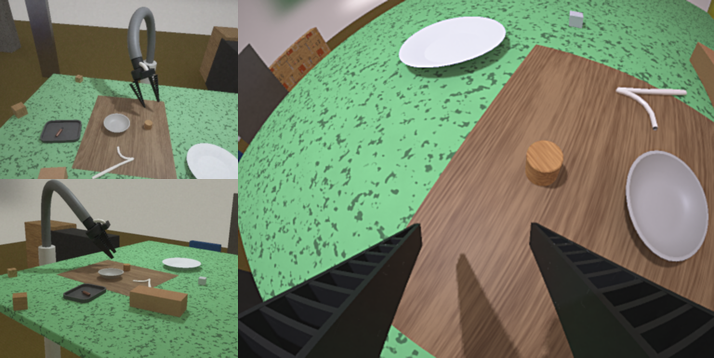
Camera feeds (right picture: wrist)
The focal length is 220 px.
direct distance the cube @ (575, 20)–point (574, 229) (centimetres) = 35.5
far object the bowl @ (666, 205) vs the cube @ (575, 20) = cube
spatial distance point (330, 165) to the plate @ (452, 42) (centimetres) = 26.1
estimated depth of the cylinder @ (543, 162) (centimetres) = 16.1
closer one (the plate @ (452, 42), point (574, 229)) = point (574, 229)
